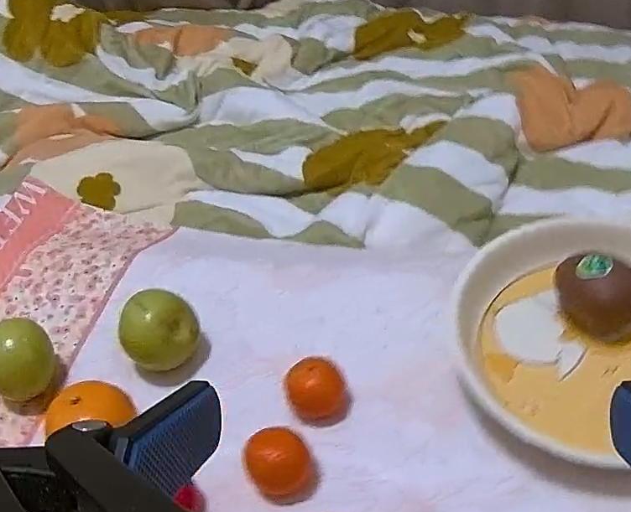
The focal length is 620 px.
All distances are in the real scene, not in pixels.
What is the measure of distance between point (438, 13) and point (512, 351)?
1.123m

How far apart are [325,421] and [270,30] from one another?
1.052 m

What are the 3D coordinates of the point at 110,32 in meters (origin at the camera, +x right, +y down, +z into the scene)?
(-0.407, -0.423, 1.111)

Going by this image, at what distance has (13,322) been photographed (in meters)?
0.384

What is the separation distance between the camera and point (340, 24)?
1.211m

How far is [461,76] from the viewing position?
3.373 ft

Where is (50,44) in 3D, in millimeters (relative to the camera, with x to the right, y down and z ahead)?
(-530, -402, 1100)

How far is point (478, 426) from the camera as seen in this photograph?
0.340 meters

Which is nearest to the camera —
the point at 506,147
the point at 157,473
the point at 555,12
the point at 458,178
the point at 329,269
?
the point at 157,473

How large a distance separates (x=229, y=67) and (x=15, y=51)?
0.464 meters

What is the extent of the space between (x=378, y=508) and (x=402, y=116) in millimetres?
733

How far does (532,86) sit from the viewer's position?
90.9 cm

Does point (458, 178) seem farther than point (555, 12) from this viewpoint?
No

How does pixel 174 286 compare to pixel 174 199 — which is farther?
pixel 174 199

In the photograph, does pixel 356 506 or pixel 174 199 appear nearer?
pixel 356 506

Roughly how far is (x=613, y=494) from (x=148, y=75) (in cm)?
103.4

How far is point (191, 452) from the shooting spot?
0.381 ft

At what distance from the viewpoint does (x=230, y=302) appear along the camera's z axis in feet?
1.452

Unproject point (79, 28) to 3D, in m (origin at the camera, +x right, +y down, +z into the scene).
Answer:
(-0.475, -0.436, 1.109)

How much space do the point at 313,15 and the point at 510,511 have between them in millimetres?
1159

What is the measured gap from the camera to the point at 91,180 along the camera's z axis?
87.4 centimetres

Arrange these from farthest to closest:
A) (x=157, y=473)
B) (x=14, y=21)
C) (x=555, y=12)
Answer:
(x=555, y=12), (x=14, y=21), (x=157, y=473)

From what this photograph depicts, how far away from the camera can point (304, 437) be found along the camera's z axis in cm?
35.2
